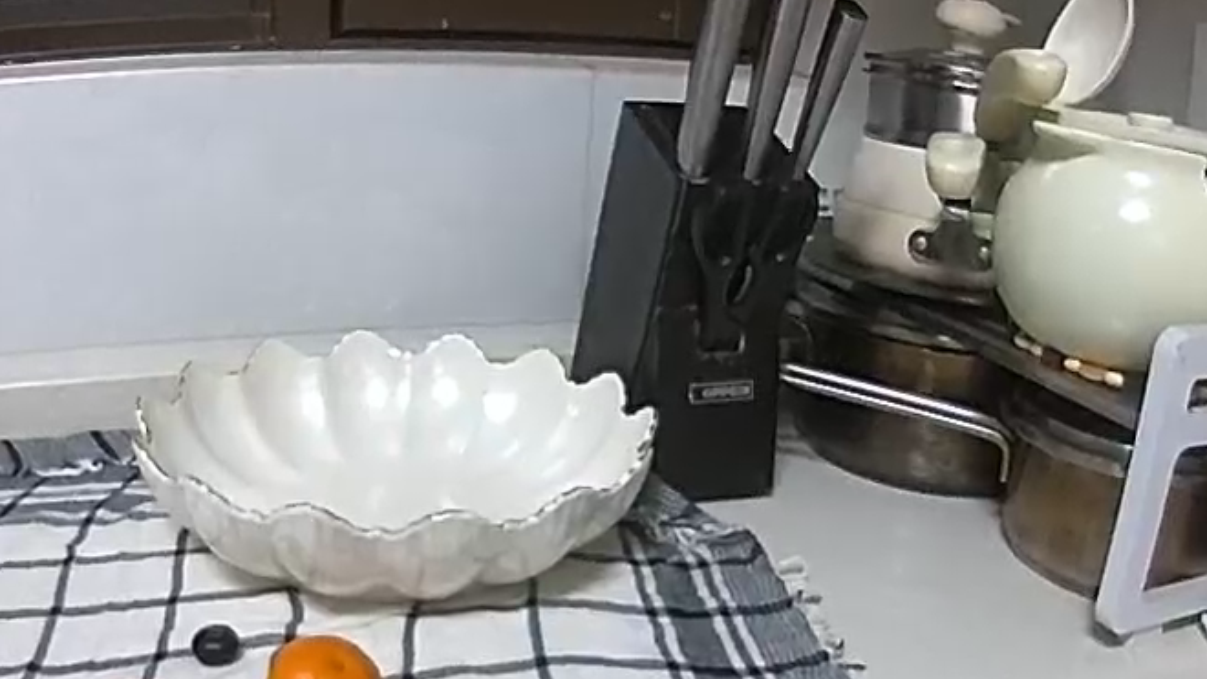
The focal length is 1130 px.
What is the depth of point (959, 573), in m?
0.61
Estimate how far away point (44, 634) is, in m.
0.50
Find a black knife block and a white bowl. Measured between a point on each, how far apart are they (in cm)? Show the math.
Black knife block: at (703, 365), depth ≈ 66.2 cm
White bowl: at (357, 471), depth ≈ 68.7 cm
Gap across the image ≈ 21.8 cm
Depth gap = 68.7 - 66.2 = 2.5 cm
Total distance = √(gap across the image² + depth gap²) = √(21.8² + 2.5²) = 21.9 cm
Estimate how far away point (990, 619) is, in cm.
56.2
